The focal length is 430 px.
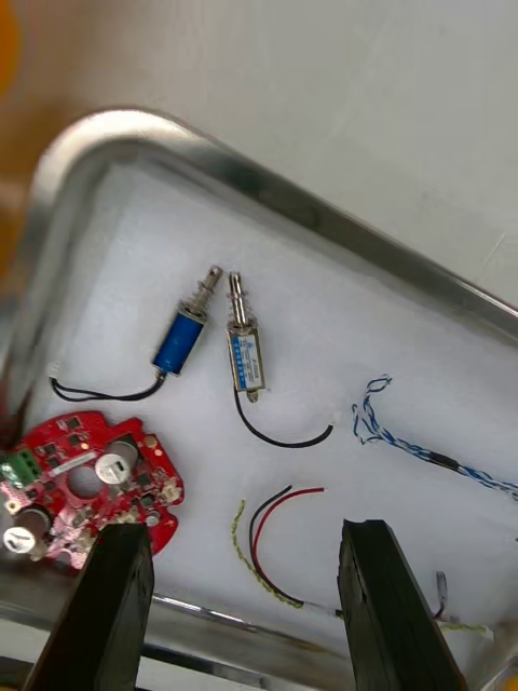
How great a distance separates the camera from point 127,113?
5.64 inches

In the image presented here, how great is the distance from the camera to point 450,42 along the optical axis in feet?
0.553

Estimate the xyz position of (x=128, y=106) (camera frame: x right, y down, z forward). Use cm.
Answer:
(-4.8, -9.2, 16.9)

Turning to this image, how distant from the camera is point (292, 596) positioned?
26.2 centimetres

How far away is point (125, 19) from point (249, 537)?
256 mm

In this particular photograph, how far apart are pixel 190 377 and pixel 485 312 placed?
13.7 cm

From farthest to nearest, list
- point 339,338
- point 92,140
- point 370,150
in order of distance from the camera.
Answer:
point 339,338 → point 370,150 → point 92,140

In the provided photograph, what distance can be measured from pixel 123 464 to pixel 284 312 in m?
0.102

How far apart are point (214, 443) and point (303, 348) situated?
0.069 m

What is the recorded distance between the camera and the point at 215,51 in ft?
0.540

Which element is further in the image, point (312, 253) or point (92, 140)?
point (312, 253)

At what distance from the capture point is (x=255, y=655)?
25.5cm

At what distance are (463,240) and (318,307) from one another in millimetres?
74

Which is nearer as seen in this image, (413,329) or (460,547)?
(413,329)

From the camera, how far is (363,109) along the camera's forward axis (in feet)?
0.575

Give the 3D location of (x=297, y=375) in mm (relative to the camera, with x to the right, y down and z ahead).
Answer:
(24, 20, 211)

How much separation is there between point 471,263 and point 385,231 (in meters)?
0.046

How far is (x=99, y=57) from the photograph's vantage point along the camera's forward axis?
0.163 metres

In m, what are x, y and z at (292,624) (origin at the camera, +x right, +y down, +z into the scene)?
(0.029, 0.187, 0.270)

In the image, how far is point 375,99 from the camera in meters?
0.174

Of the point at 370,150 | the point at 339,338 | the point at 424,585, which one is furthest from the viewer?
the point at 424,585

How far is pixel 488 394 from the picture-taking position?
8.66 inches

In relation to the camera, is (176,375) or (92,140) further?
(176,375)
